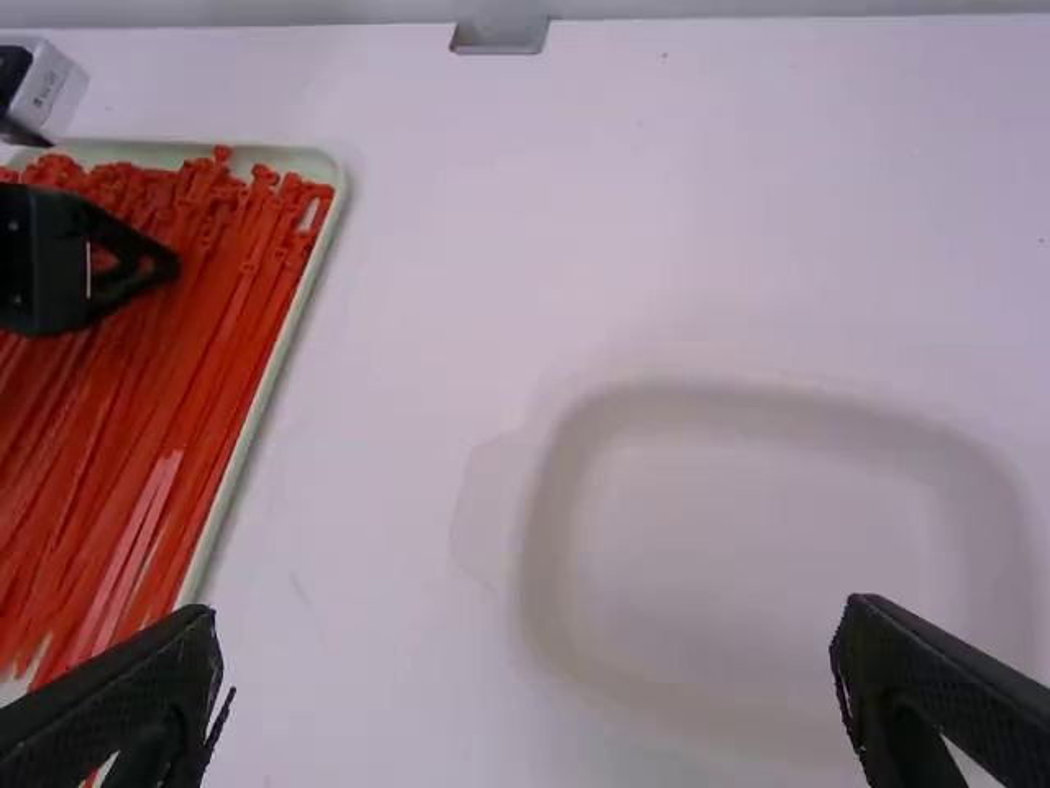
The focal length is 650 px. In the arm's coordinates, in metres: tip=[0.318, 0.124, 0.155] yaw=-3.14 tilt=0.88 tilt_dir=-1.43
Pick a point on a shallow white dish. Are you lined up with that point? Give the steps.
Shallow white dish: at (771, 544)
Where the gripper would land if it went straight down: (610, 669)
Error right in the picture ≈ 0.071 m
Error up in the picture ≈ 0.049 m
Picture right, in the arm's axes = (cos(yaw), sin(yaw)) = (cos(-3.14), sin(-3.14)) = (-1.000, -0.002)
Picture up, in the arm's axes = (-sin(yaw), cos(yaw)) = (0.002, -1.000)
Move = error right × picture right + error up × picture up = 0.071 × (-1.000, -0.002) + 0.049 × (0.002, -1.000) = (-0.071, -0.049) m
New position = tip + move = (0.318, 0.124) + (-0.071, -0.049) = (0.247, 0.075) m
Length of the move = √((-0.071)² + (-0.049)²) = 0.086 m
Lined up (within 0.02 m)? 0.086 ≥ 0.02, so no
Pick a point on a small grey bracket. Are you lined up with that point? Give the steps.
Small grey bracket: at (499, 35)
Where the gripper would land if it went straight down: (610, 669)
Error right in the picture ≈ -0.050 m
Error up in the picture ≈ 0.394 m
Picture right, in the arm's axes = (cos(yaw), sin(yaw)) = (cos(-3.14), sin(-3.14)) = (-1.000, -0.002)
Picture up, in the arm's axes = (-sin(yaw), cos(yaw)) = (0.002, -1.000)
Move = error right × picture right + error up × picture up = -0.050 × (-1.000, -0.002) + 0.394 × (0.002, -1.000) = (0.051, -0.394) m
New position = tip + move = (0.318, 0.124) + (0.051, -0.394) = (0.369, -0.270) m
Length of the move = √(0.051² + (-0.394)²) = 0.397 m
Lined up (within 0.02 m)? 0.397 ≥ 0.02, so no
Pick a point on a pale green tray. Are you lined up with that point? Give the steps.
Pale green tray: at (317, 247)
Where the gripper would land if it went straight down: (610, 669)
Error right in the picture ≈ -0.153 m
Error up in the picture ≈ 0.225 m
Picture right, in the arm's axes = (cos(yaw), sin(yaw)) = (cos(-3.14), sin(-3.14)) = (-1.000, -0.002)
Picture up, in the arm's axes = (-sin(yaw), cos(yaw)) = (0.002, -1.000)
Move = error right × picture right + error up × picture up = -0.153 × (-1.000, -0.002) + 0.225 × (0.002, -1.000) = (0.153, -0.225) m
New position = tip + move = (0.318, 0.124) + (0.153, -0.225) = (0.471, -0.101) m
Length of the move = √(0.153² + (-0.225)²) = 0.272 m
Lined up (within 0.02 m)? 0.272 ≥ 0.02, so no
